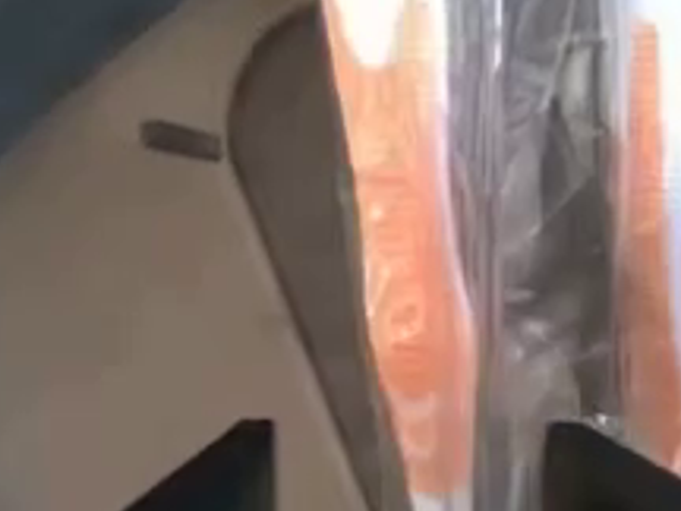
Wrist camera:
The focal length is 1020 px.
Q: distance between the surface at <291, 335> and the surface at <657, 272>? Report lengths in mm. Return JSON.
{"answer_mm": 93}
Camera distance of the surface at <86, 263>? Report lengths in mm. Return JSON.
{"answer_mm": 209}
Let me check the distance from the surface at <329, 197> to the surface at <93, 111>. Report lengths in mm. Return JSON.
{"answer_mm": 58}
